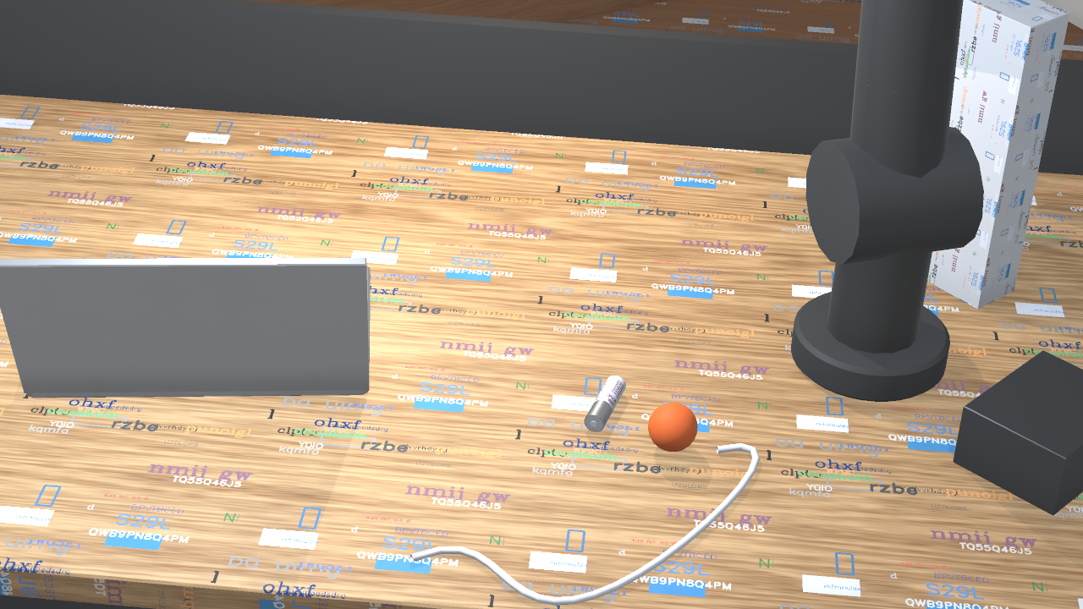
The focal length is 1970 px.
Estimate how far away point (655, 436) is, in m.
1.688
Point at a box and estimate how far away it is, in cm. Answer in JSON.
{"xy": [1028, 433], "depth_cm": 164.5}
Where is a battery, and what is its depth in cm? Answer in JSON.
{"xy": [605, 403], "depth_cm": 173.1}
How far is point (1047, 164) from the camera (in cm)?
217.8
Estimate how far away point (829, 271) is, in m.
1.964
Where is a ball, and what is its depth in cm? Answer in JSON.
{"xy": [673, 426], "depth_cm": 167.8}
